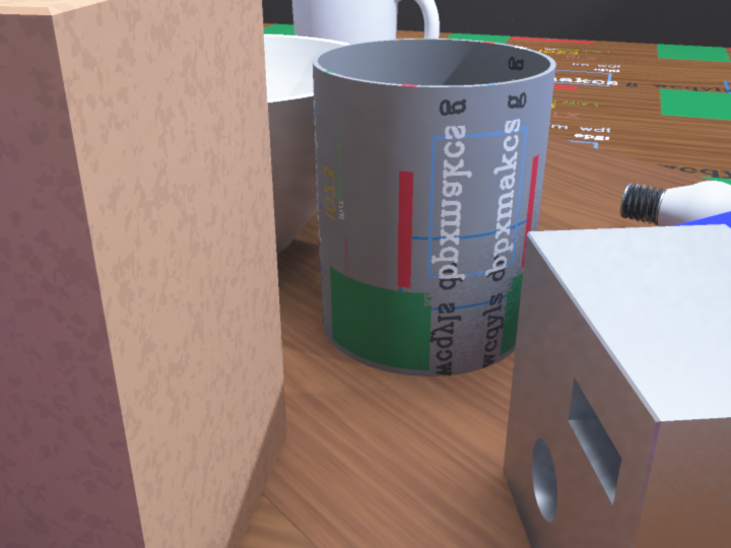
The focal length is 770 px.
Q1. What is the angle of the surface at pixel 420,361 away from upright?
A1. 1 degree.

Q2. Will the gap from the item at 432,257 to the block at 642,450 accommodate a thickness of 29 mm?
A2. Yep.

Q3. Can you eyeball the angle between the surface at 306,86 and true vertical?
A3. 23 degrees.

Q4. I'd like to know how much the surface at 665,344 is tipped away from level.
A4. 0 degrees.

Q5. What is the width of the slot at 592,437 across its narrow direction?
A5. 10 mm.

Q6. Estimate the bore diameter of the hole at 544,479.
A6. 18 mm.

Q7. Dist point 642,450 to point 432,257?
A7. 118 mm.

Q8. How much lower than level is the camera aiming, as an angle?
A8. 27 degrees.

